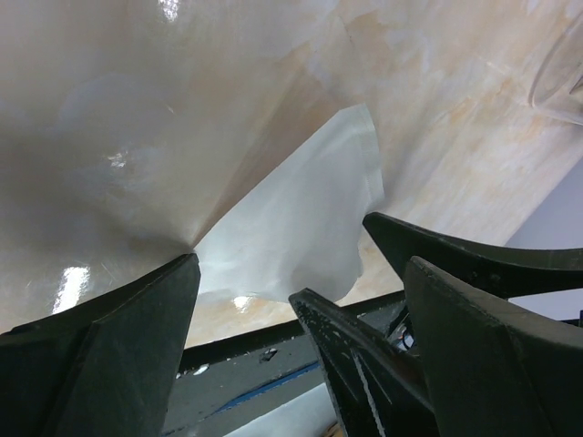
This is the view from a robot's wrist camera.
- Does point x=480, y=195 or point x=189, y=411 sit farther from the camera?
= point x=480, y=195
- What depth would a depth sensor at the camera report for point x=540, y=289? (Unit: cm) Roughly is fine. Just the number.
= 18
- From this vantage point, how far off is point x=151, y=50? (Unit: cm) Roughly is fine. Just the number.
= 9
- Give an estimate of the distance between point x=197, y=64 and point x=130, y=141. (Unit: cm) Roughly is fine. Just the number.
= 3
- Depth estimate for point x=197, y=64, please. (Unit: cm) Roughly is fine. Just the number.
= 10
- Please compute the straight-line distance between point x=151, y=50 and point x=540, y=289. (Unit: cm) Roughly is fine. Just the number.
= 20
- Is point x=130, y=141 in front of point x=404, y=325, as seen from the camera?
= yes
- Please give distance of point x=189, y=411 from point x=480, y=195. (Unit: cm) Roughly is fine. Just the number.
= 33
